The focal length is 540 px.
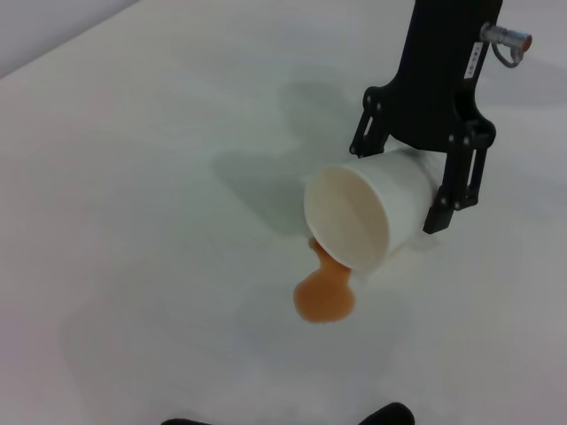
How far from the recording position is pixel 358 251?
1.107ft

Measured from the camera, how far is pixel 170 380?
0.296m

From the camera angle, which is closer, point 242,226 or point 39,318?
point 39,318

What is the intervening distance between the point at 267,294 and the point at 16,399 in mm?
150

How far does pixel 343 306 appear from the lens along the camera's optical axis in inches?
13.29

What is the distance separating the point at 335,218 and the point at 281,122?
16.9cm

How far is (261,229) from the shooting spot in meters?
0.384

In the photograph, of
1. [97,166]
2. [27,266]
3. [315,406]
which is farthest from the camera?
[97,166]

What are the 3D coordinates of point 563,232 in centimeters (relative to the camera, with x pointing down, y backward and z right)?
(1.3, -39.9, 20.9)

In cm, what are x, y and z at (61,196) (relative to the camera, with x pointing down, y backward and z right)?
(-1.4, -39.9, -15.8)

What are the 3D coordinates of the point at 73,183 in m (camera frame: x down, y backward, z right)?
(-0.023, -0.409, -0.154)

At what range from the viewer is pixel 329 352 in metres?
0.313

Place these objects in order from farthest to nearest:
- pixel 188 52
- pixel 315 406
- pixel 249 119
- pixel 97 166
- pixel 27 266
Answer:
pixel 188 52 → pixel 249 119 → pixel 97 166 → pixel 27 266 → pixel 315 406

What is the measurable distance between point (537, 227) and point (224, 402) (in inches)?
10.37

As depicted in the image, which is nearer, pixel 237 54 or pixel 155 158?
pixel 155 158

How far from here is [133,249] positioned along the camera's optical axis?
36.4cm

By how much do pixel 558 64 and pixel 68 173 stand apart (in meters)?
0.515

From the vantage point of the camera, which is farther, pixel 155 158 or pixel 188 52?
pixel 188 52

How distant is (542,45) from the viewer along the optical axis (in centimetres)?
62.3

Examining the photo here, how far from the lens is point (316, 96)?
52.0 centimetres

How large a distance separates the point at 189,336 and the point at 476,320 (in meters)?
0.176

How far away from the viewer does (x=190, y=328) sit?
0.321 metres

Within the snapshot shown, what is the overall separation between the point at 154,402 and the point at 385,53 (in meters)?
0.448
